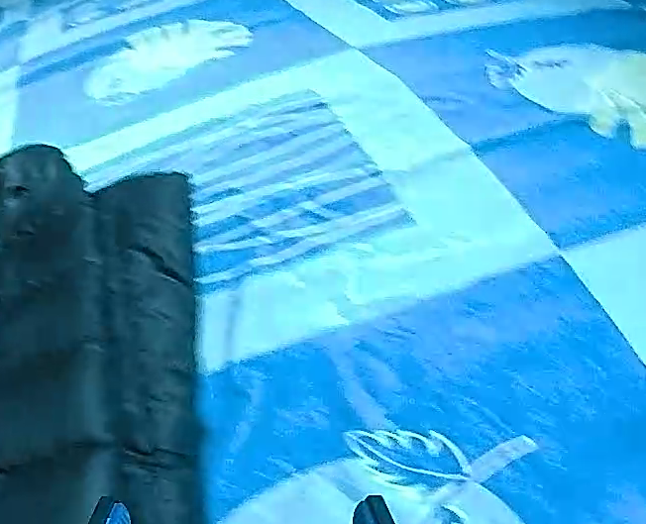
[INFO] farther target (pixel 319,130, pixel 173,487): pixel 319,130
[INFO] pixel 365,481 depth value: 0.176 m
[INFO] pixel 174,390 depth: 0.190 m
